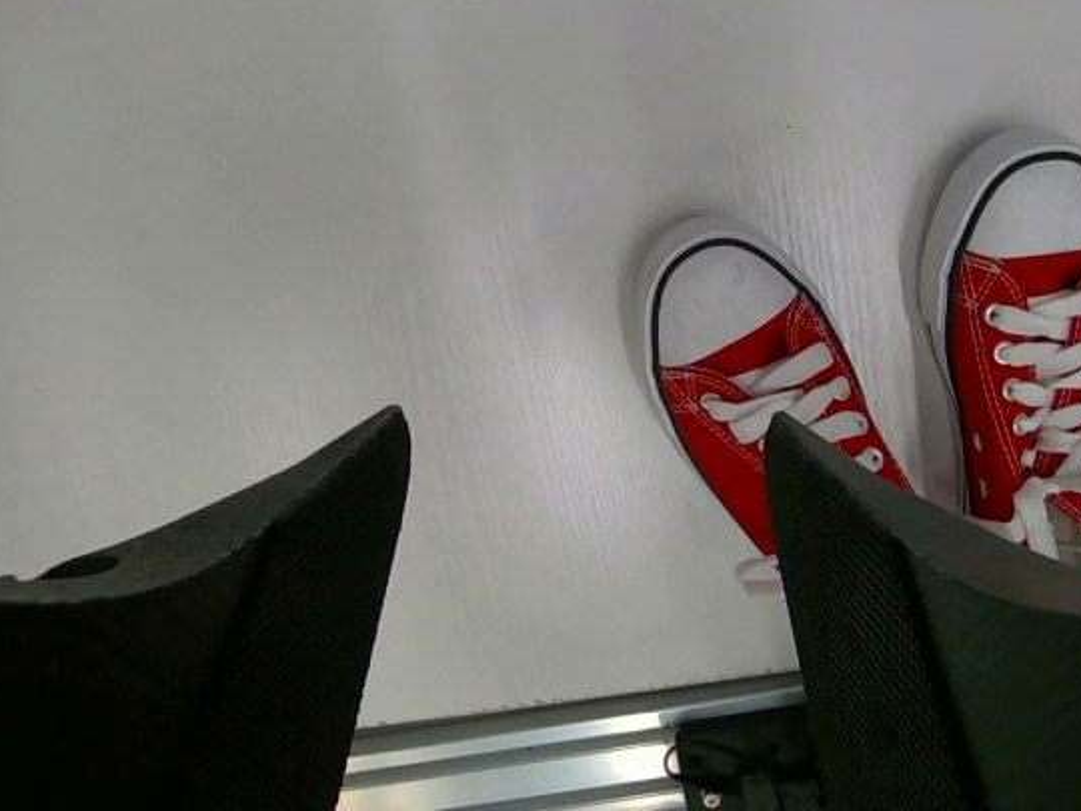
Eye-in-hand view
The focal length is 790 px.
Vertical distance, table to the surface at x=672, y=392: 1.3 inches.
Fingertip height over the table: 8.9 inches.
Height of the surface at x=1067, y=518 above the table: 2.1 inches.
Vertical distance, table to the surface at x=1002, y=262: 1.7 inches.
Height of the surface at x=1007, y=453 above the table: 2.1 inches.
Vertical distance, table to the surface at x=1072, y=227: 1.7 inches.
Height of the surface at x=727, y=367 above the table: 1.5 inches.
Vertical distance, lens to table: 14.6 inches.
